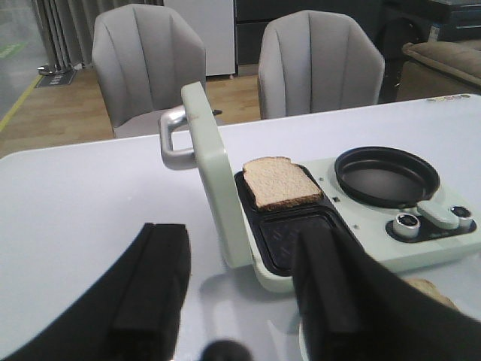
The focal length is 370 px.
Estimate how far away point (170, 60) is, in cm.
168.5
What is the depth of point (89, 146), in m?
0.875
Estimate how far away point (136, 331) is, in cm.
7.2
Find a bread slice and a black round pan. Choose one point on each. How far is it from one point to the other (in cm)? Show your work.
Bread slice: at (278, 183), depth ~ 59.9 cm
Black round pan: at (385, 177), depth ~ 64.1 cm
Gap in the image plane ~ 18.9 cm
Depth gap = 64.1 - 59.9 = 4.2 cm
Distance = sqrt(gap in the image plane**2 + depth gap**2) = sqrt(18.9**2 + 4.2**2) = 19.4 cm
